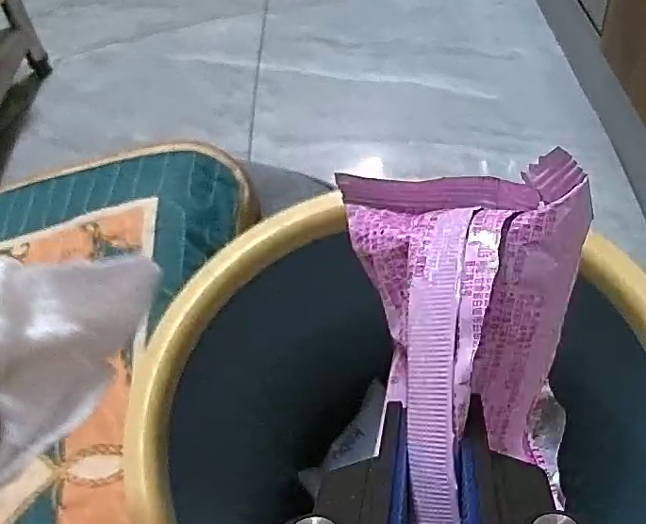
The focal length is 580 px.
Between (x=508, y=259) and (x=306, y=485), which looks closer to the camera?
(x=508, y=259)

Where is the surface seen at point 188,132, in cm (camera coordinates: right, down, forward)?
(-18.5, -17.1, 75.5)

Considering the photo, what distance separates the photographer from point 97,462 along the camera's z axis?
26.7 cm

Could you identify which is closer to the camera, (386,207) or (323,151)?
(386,207)

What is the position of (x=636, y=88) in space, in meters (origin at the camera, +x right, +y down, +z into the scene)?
(0.312, -0.183, 0.513)

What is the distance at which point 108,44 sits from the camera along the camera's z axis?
3.087 ft

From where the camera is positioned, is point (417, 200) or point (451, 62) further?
point (451, 62)

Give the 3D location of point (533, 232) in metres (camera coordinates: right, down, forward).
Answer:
(0.041, -0.006, 0.108)

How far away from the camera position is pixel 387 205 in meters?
0.131

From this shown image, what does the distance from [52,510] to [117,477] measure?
45 millimetres

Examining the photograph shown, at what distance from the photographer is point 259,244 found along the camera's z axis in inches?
11.38

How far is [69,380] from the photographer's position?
0.462 ft

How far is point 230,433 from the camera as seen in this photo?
31.5 cm

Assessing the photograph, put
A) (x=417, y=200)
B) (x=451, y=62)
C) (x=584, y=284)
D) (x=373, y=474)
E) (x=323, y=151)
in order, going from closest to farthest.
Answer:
(x=373, y=474), (x=417, y=200), (x=584, y=284), (x=323, y=151), (x=451, y=62)

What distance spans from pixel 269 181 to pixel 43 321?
0.985 ft

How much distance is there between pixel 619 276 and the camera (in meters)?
0.245

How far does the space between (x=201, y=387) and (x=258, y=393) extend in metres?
0.060

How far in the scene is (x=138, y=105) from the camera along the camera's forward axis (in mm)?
813

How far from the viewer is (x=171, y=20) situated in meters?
0.947

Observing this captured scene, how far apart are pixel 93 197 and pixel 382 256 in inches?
11.81

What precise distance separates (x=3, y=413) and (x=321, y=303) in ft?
0.688

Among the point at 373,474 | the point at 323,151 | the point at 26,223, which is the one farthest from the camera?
the point at 323,151

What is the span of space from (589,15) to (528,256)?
2.093 ft
